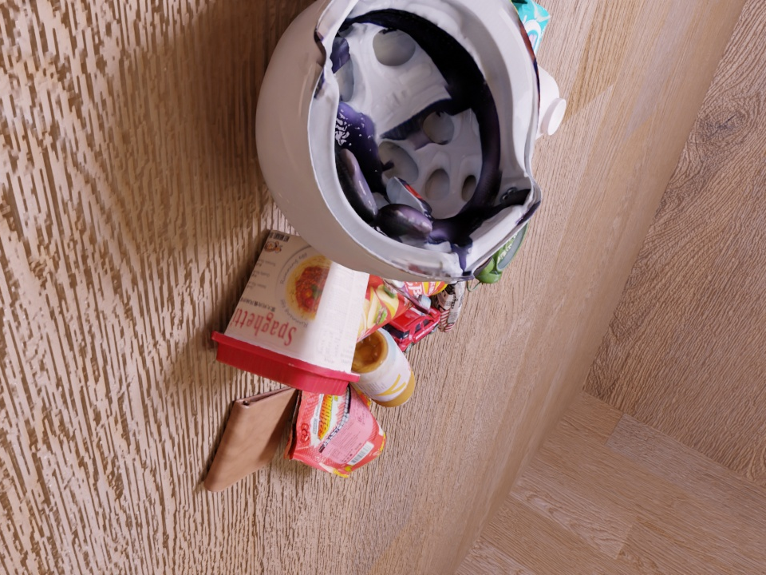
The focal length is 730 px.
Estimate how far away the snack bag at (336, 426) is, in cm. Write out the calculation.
Edges: (292, 439), (386, 439)
Real size ≈ 11.5 cm
Apparent size = 386 - 292 = 94 px
Distance from the camera = focal length · real size / apparent size = 730 · 11.5 / 94 = 89.3 cm
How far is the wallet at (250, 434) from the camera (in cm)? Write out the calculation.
Edges: (295, 390), (206, 489)
Real size ≈ 14.2 cm
Apparent size = √((295 - 206)² + (489 - 390)²) = 133 px
Distance from the camera = focal length · real size / apparent size = 730 · 14.2 / 133 = 77.9 cm
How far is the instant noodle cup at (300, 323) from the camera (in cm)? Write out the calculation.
Edges: (213, 332), (354, 381)
Real size ≈ 13.4 cm
Apparent size = √((354 - 213)² + (381 - 332)²) = 149 px
Distance from the camera = focal length · real size / apparent size = 730 · 13.4 / 149 = 65.7 cm
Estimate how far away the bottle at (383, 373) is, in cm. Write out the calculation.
Edges: (382, 328), (382, 406)
Real size ≈ 9.5 cm
Apparent size = 406 - 328 = 78 px
Distance from the camera = focal length · real size / apparent size = 730 · 9.5 / 78 = 88.9 cm
